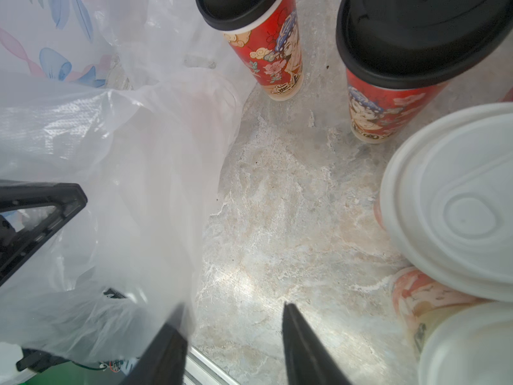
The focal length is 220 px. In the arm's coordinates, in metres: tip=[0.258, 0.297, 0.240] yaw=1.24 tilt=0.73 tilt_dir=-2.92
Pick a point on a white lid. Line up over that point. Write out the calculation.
White lid: pixel (470, 201)
Spot straight below the gripper: (310, 255)
Error right in the image ≈ 0.098 m
Error up in the image ≈ 0.048 m
Image right, in the arm's axes = (cos(yaw), sin(yaw)) = (cos(1.24), sin(1.24)) = (0.325, 0.946)
Image up, in the arm's axes = (-sin(yaw), cos(yaw)) = (-0.946, 0.325)
Move = error right × image right + error up × image up = 0.098 × (0.325, 0.946) + 0.048 × (-0.946, 0.325) = (-0.014, 0.108) m
Target = tip + move = (0.258, 0.297) + (-0.014, 0.108) = (0.244, 0.405) m
Length of the move = √((-0.014)² + 0.108²) = 0.109 m
Lined up to begin with (within 0.02 m)? 0.109 ≥ 0.02, so no
